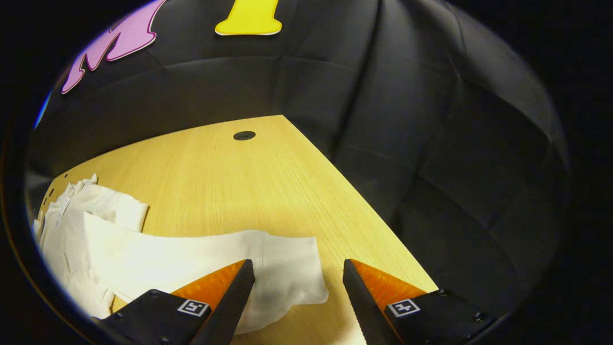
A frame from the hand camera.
which nearer the spot at pixel 223,137 or the spot at pixel 201,226:
the spot at pixel 201,226
the spot at pixel 394,87 z distance from camera:
41.4 centimetres
real distance the spot at pixel 418,155 to the spot at pixel 166,107:
71.8 centimetres
depth at the spot at pixel 418,155:
44.8 centimetres
sensor-to-spot at pixel 166,107 distance:
36.9 centimetres
estimated depth of the spot at pixel 333,47:
40.6 centimetres
Euclidean the spot at pixel 394,87–the spot at pixel 223,137:
47.2 centimetres
